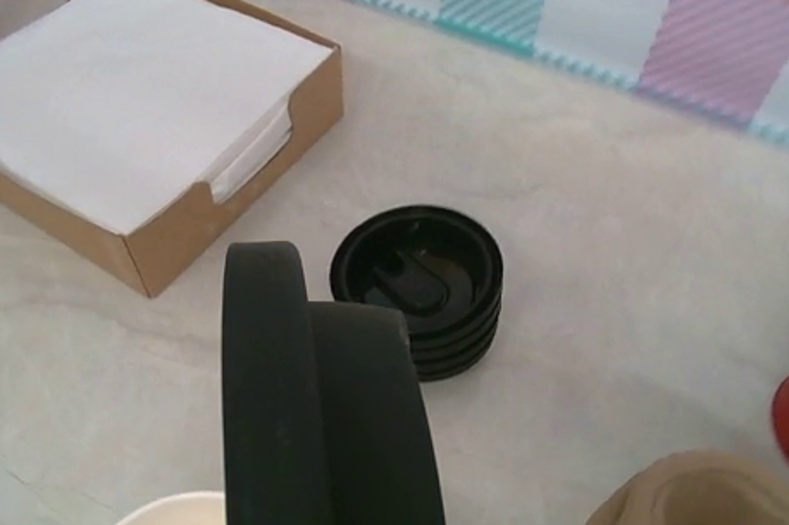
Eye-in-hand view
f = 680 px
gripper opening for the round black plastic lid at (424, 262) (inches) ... 3
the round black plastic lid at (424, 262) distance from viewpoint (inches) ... 15
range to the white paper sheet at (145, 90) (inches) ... 17
